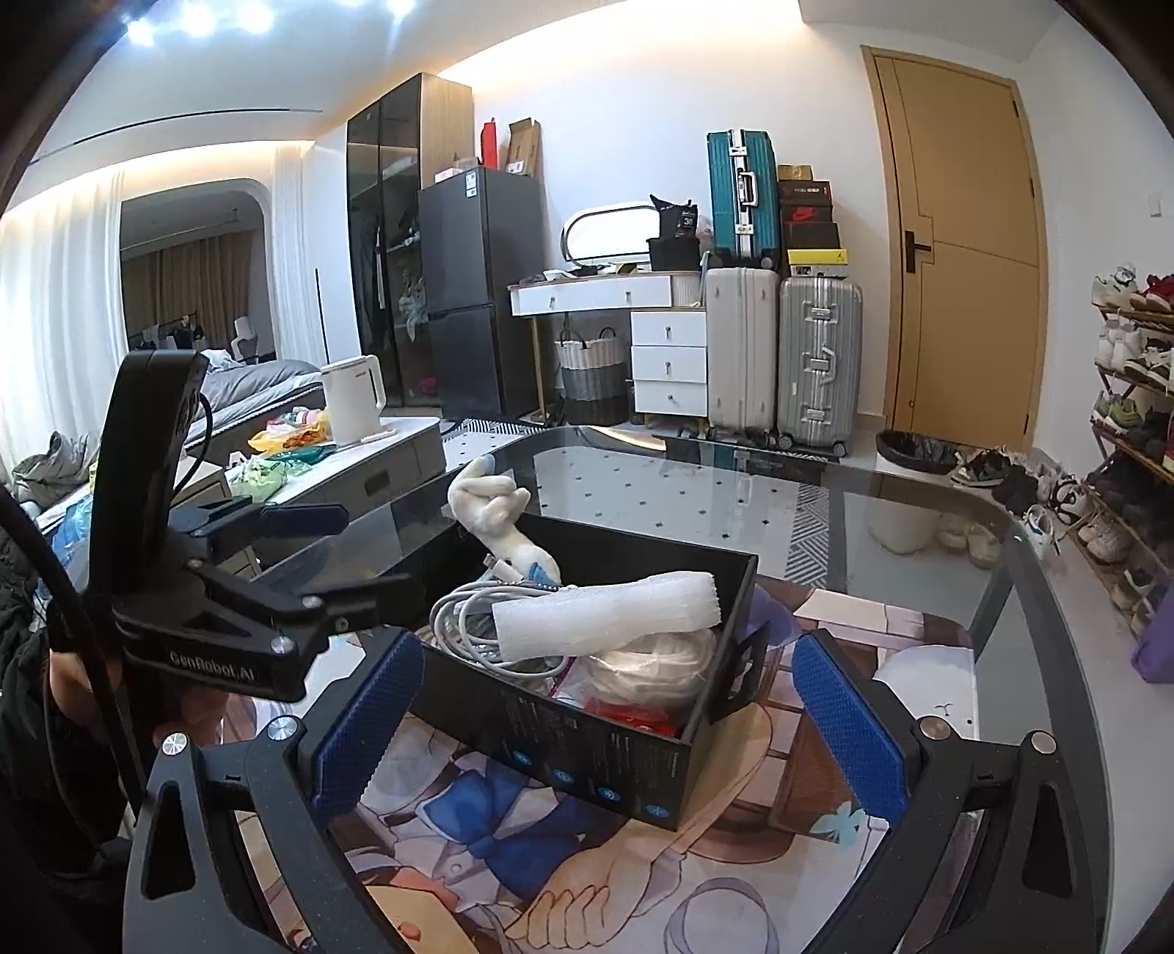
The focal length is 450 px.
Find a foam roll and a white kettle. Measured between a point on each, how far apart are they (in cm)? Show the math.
Foam roll: at (577, 621), depth ≈ 16.9 cm
White kettle: at (352, 382), depth ≈ 100.3 cm
Offset across the image ≈ 75.2 cm
Depth offset = 100.3 − 16.9 = 83.4 cm
Total distance = √(offset across the image² + depth offset²) = √(75.2² + 83.4²) = 112.3 cm
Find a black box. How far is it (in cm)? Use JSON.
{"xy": [800, 233], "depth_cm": 149.7}
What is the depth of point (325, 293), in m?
2.621
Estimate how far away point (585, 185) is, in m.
2.022
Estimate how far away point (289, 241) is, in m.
2.355
